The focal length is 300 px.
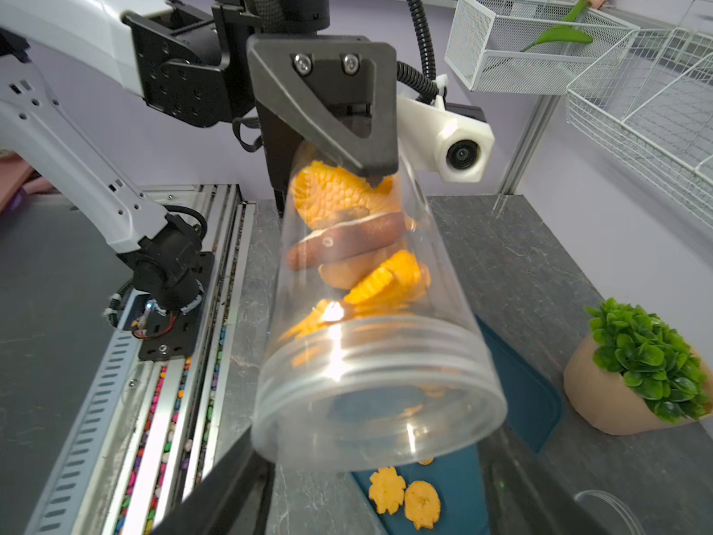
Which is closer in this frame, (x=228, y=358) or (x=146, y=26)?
(x=146, y=26)

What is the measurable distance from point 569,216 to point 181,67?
73.6 centimetres

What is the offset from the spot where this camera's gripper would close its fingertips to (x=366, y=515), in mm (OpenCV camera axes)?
(6, 219, 258)

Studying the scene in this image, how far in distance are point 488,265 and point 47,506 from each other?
2.350 feet

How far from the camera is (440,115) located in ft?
0.562

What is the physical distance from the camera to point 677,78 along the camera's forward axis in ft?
1.398

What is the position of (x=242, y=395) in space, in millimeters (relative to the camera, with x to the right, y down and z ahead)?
(-160, 168, 439)

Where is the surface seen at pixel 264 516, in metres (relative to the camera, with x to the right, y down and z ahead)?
(-0.026, 0.067, 0.090)

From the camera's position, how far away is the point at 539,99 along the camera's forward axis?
64.5 centimetres

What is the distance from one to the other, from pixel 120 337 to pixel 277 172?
0.484 metres

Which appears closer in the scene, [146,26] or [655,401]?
[146,26]

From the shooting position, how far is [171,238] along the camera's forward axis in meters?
0.431

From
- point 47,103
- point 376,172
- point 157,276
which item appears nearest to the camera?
point 376,172

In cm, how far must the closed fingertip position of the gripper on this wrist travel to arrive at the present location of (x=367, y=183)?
7.6

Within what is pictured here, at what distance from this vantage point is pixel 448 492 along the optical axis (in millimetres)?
368

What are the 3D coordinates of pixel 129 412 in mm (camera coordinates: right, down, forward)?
(-295, 177, 416)

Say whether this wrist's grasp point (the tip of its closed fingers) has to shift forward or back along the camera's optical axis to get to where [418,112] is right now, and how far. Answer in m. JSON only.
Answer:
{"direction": "forward", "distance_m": 0.076}

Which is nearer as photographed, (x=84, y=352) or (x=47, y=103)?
(x=47, y=103)

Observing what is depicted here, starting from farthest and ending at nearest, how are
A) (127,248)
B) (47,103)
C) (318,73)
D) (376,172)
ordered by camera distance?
1. (127,248)
2. (47,103)
3. (318,73)
4. (376,172)

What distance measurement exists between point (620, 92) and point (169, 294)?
2.745 feet

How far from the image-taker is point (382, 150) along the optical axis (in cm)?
10.4

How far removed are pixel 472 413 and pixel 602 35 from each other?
2.451 feet

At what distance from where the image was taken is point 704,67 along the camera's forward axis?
39.3cm

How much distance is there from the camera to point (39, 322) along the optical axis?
49.3 cm

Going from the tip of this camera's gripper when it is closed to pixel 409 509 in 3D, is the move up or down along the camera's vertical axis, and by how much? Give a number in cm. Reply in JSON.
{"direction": "down", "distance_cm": 20.9}

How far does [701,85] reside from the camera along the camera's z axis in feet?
1.288

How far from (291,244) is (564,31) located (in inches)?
28.63
